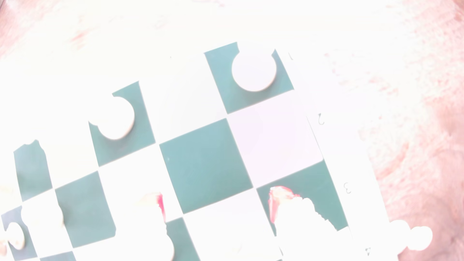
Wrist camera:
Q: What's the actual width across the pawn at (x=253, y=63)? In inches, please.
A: around 0.9 inches
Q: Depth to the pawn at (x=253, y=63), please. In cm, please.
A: around 14.5 centimeters
